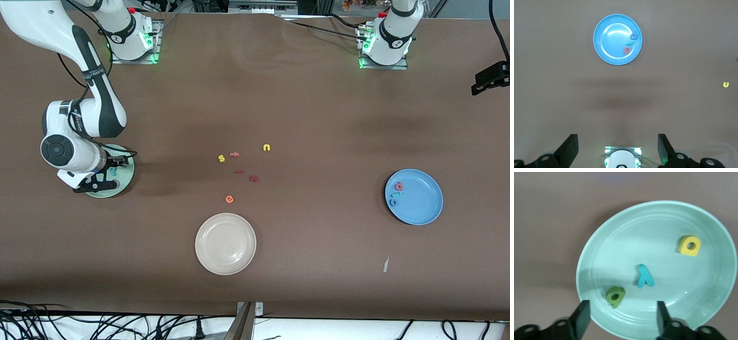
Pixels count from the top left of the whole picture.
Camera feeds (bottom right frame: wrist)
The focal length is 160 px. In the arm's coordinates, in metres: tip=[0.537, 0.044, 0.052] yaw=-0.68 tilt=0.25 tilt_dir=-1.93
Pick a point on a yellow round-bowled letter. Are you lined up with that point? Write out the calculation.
Yellow round-bowled letter: pixel (690, 245)
Where the gripper would land: (623, 281)
Error right in the picture ≈ 0.088 m
Error up in the picture ≈ 0.048 m
Picture right, in the arm's axes = (cos(yaw), sin(yaw)) = (cos(-0.68), sin(-0.68)) = (0.778, -0.629)
Picture up, in the arm's axes = (-sin(yaw), cos(yaw)) = (0.629, 0.778)
Move = error right × picture right + error up × picture up = 0.088 × (0.778, -0.629) + 0.048 × (0.629, 0.778) = (0.099, -0.018) m
Target = tip + move = (0.537, 0.044) + (0.099, -0.018) = (0.636, 0.026) m
Length of the move = √(0.099² + (-0.018)²) = 0.101 m
Lined up (within 0.02 m)? 0.101 ≥ 0.02, so no
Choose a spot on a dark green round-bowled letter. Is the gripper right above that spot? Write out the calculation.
Dark green round-bowled letter: pixel (615, 296)
Where the gripper would land: (623, 281)
Error right in the picture ≈ -0.012 m
Error up in the picture ≈ -0.024 m
Picture right, in the arm's axes = (cos(yaw), sin(yaw)) = (cos(-0.68), sin(-0.68)) = (0.778, -0.629)
Picture up, in the arm's axes = (-sin(yaw), cos(yaw)) = (0.629, 0.778)
Move = error right × picture right + error up × picture up = -0.012 × (0.778, -0.629) + (-0.024) × (0.629, 0.778) = (-0.024, -0.011) m
Target = tip + move = (0.537, 0.044) + (-0.024, -0.011) = (0.513, 0.033) m
Length of the move = √((-0.024)² + (-0.011)²) = 0.026 m
Lined up (within 0.02 m)? 0.026 ≥ 0.02, so no
